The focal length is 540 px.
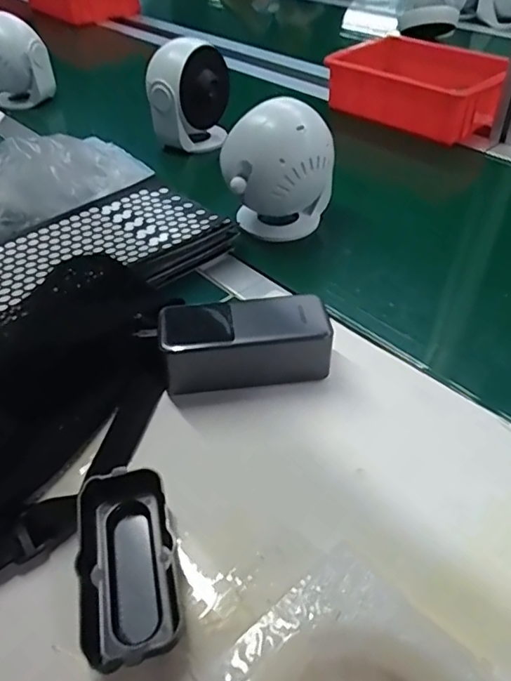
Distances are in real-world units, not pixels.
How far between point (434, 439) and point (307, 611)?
0.555ft

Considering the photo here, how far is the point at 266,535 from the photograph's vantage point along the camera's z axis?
0.338 meters

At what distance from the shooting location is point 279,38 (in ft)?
6.140

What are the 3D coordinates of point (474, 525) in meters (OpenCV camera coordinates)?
(0.136, 0.115, 0.338)

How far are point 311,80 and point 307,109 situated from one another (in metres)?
0.629

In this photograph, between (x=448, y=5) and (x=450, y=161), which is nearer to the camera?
(x=450, y=161)

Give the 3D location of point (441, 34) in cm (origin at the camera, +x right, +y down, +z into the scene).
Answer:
(38.2, -62.6, 111.1)

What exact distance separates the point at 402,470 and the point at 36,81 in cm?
83.2

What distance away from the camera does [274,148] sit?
0.515m

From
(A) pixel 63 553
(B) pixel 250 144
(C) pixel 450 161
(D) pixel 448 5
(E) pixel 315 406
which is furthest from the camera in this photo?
(D) pixel 448 5

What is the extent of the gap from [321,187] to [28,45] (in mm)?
584

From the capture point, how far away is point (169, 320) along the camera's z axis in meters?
0.412

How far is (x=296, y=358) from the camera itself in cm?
41.4

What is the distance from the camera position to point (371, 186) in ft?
3.027

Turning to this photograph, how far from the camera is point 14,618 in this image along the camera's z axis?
0.305 meters

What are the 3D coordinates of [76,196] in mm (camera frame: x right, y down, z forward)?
(-190, -152, 574)

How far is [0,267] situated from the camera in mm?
490

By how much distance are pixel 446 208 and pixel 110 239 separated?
0.578m

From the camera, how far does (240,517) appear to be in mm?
347

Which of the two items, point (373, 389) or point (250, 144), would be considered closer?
point (373, 389)

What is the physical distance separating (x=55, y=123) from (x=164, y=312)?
649mm

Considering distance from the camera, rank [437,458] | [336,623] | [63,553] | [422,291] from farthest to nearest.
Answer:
[422,291] > [437,458] > [63,553] > [336,623]

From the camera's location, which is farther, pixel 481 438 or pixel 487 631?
pixel 481 438
